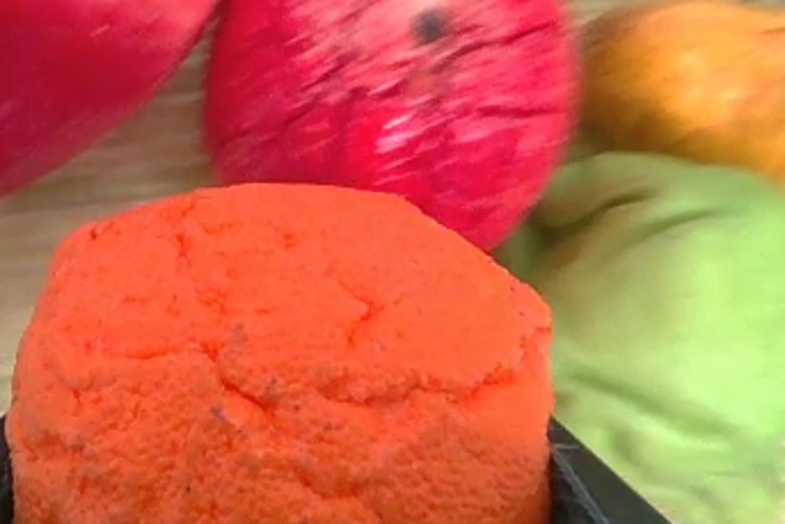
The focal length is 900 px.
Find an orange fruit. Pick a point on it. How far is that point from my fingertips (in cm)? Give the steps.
Where the fingertips would meet: pixel (272, 450), depth ≈ 9.6 cm
Orange fruit: pixel (280, 410), depth ≈ 6.9 cm
Ahead = object depth - fingertip depth = 6.9 - 9.6 = -2.7 cm
Right of the fingertips ≈ 0.0 cm
Down from the fingertips ≈ -1.2 cm
Total distance = √(ahead² + right² + down²) = √((-2.7)² + 0.0² + (-1.2)²) = 3.0 cm
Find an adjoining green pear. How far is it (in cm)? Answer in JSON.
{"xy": [687, 275], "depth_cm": 13.9}
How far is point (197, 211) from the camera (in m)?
0.088
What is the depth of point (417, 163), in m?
0.129
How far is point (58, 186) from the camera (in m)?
0.169
